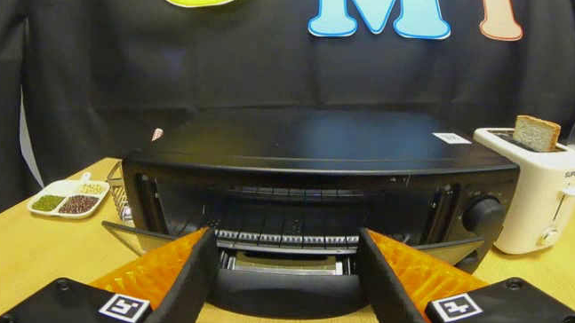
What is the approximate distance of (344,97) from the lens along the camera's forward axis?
2.050ft

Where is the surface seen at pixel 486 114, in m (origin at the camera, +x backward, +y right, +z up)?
(-0.622, 0.534, 0.122)

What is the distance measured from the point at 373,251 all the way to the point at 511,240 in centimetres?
30.7

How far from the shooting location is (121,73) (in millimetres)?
617

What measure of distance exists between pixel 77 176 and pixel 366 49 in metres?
0.751

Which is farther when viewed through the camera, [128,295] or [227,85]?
[227,85]

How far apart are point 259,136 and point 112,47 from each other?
62.7cm

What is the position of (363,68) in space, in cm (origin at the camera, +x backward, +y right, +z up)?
(-59.9, 17.2, 23.6)

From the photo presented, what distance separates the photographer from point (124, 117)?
66.1cm

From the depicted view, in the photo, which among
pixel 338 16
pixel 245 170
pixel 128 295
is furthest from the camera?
pixel 338 16

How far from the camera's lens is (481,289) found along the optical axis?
0.236ft

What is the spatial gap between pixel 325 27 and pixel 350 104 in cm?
21.2

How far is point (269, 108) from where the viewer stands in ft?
2.104

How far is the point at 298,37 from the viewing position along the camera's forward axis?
580mm

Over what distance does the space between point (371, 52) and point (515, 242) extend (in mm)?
533

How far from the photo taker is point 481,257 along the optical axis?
0.682 ft

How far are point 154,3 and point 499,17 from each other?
92.9 cm

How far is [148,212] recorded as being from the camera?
20.7cm

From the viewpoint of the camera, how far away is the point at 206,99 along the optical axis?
638 millimetres

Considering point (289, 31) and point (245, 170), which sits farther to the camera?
point (289, 31)

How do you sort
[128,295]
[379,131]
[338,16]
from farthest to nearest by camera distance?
[338,16] > [379,131] > [128,295]

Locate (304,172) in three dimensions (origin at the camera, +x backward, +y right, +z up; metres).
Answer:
(-0.182, 0.011, -0.008)

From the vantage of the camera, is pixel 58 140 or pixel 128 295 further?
pixel 58 140
